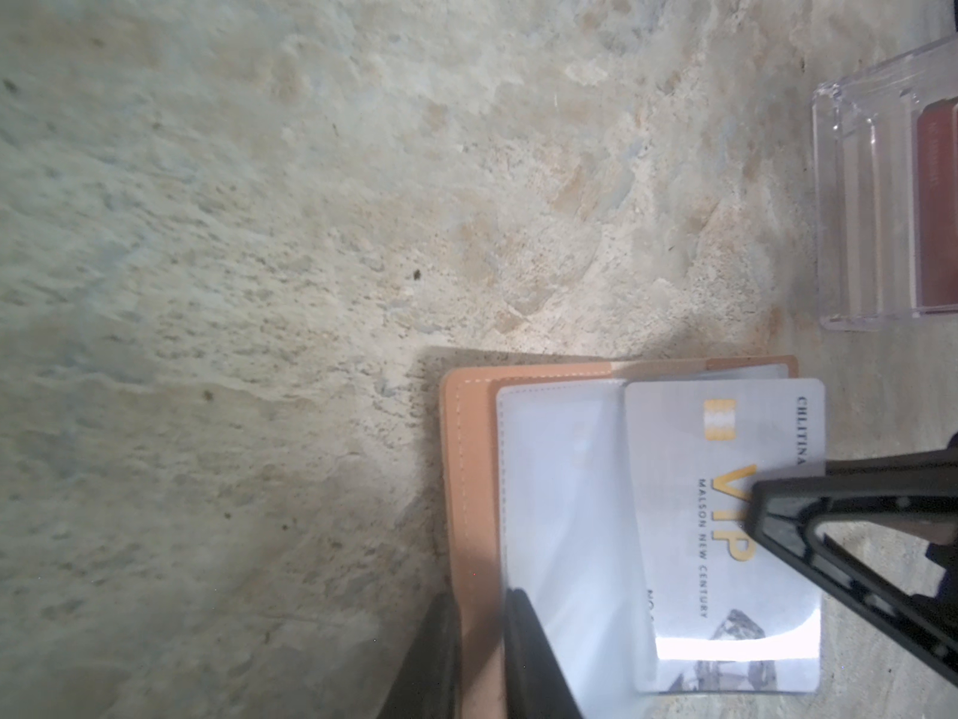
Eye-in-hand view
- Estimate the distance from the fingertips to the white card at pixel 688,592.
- approximately 72 mm
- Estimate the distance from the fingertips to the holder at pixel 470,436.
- approximately 38 mm
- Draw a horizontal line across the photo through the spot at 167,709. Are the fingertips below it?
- no
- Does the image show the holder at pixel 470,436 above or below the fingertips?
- above
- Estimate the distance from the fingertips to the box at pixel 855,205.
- approximately 260 mm
